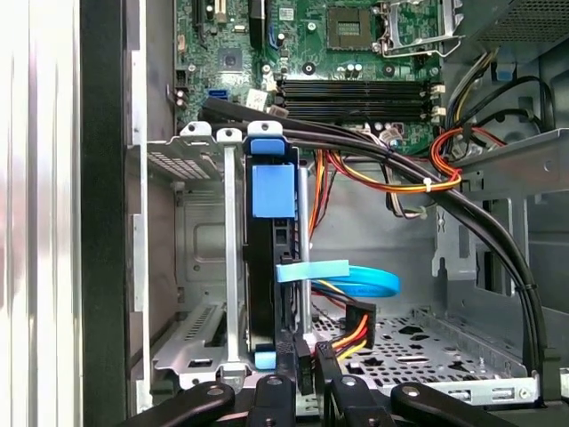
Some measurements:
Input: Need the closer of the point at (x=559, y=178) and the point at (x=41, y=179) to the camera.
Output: the point at (x=559, y=178)
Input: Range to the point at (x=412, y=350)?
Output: approximately 245 mm
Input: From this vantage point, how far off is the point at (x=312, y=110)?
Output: approximately 315 mm
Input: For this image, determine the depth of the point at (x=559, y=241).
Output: approximately 257 mm
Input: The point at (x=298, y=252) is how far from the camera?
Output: approximately 185 mm
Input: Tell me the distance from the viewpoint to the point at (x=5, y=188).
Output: approximately 318 mm
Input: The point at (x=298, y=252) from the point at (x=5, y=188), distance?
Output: approximately 298 mm
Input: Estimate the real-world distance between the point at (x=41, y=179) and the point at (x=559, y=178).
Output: approximately 402 mm
